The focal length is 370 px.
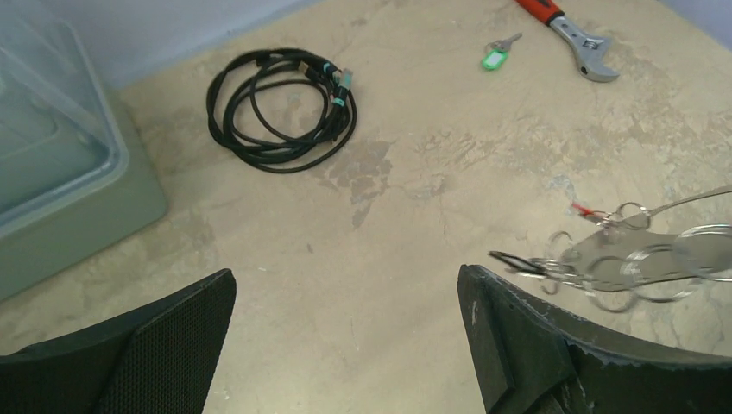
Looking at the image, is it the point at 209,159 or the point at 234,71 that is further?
the point at 234,71

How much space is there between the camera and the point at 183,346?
0.099 meters

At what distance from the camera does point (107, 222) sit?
0.355m

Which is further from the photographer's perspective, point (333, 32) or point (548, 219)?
point (333, 32)

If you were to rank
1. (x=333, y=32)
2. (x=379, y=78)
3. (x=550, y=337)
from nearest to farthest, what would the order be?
(x=550, y=337) < (x=379, y=78) < (x=333, y=32)

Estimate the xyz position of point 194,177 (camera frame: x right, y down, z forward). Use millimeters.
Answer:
(-207, -39, 432)

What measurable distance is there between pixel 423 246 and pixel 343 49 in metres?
0.301

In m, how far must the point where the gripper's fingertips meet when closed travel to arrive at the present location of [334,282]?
0.241

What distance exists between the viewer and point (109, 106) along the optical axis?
1.120 ft

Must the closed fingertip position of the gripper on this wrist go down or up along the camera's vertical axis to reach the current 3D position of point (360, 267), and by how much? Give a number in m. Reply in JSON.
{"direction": "down", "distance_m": 0.036}

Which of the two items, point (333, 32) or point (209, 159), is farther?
point (333, 32)

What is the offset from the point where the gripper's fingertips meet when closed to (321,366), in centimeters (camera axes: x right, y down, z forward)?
(-4.0, 12.3, 20.2)

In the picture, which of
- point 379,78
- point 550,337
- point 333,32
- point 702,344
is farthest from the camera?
point 333,32

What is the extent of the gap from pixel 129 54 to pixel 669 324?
0.711m

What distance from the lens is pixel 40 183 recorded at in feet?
0.937

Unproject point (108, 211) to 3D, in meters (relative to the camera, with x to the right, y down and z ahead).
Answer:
(-0.245, 0.001, 0.342)

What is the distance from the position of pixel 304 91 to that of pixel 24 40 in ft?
0.884

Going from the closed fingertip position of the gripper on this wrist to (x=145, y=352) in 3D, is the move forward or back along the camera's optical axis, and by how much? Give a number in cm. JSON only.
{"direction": "back", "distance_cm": 6.6}

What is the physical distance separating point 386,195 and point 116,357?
35.9 centimetres

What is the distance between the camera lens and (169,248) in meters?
0.397

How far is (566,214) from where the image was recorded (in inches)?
16.21

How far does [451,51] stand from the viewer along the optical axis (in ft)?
1.675

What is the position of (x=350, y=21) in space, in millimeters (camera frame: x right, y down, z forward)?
(-32, -274, 535)

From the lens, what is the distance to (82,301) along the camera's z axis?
37.4 cm

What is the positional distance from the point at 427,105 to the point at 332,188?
0.166 m

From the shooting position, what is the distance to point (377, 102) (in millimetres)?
475

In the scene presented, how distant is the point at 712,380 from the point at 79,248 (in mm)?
463
